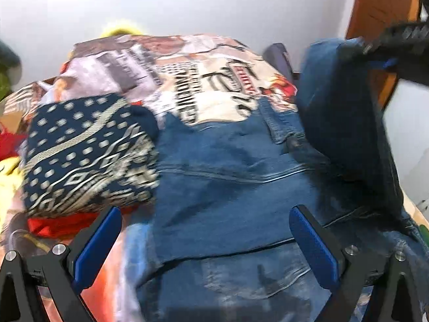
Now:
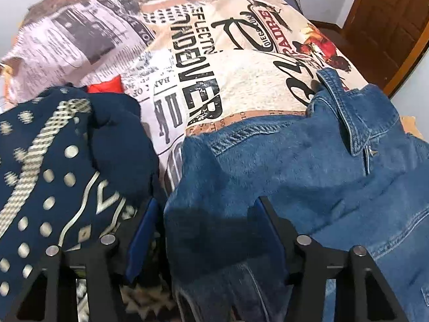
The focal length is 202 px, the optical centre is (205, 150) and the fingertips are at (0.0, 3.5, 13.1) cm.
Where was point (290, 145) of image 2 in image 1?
[228, 132]
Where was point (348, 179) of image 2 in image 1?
[271, 155]
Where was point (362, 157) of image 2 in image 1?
[285, 145]
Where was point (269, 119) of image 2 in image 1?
[221, 122]
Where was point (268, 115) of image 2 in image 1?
[221, 121]
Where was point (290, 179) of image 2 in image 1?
[226, 146]
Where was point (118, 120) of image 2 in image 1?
[144, 113]
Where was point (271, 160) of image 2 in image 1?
[217, 138]
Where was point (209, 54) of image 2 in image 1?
[196, 93]
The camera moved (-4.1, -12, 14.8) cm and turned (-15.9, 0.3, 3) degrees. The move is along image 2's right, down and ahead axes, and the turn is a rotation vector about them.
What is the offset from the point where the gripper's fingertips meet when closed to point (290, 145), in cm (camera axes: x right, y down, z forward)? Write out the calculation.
Same point in image 1: (228, 132)
Lens distortion: small
With the camera's turn undone = (228, 132) rotated by (15.9, -0.3, -3) degrees = (226, 71)
Shift in y = 71 - 145 = -74 px
Pixels from centre = 71 - 150 = -79 px
Depth = (focal length * move down - pixels from centre * move ahead) / shift = (202 * (-12) - (-79) * 14.8) / (-74) = (-2424 - (-1169.2)) / (-74) = -1254.8 / (-74) = 17.0 cm
Right of the camera: about 7.6 cm
Down from the camera: about -0.5 cm
From the fingertips = (right, down, depth) - fingertips = (7.6, -0.5, 17.0) - (0.0, 3.5, 13.1) = (7.6, -4.0, 3.9) cm
Between the fingers? no
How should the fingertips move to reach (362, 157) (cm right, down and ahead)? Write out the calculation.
Same point in image 1: (285, 145)
Lens distortion: too large to triangulate
Estimated depth: about 18.4 cm
Right of the camera: about 18.5 cm
Down from the camera: about 0.8 cm
From the fingertips = (right, down, depth) - fingertips = (18.5, 0.8, 18.4) - (0.0, 3.5, 13.1) = (18.5, -2.7, 5.3) cm
Between the fingers? no
